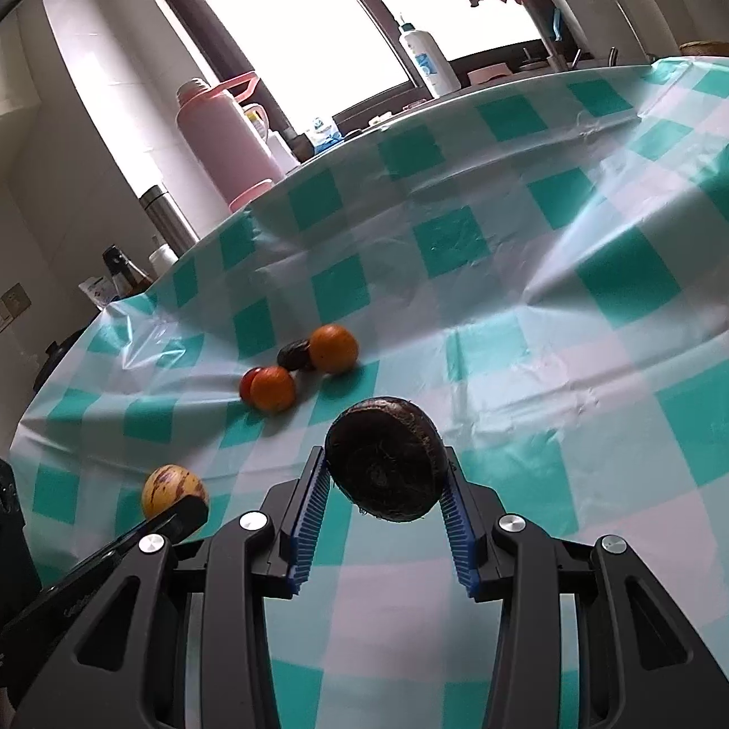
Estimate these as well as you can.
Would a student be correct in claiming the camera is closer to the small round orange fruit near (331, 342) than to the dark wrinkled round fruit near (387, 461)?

no

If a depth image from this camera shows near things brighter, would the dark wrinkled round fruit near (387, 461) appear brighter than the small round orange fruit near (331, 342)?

yes

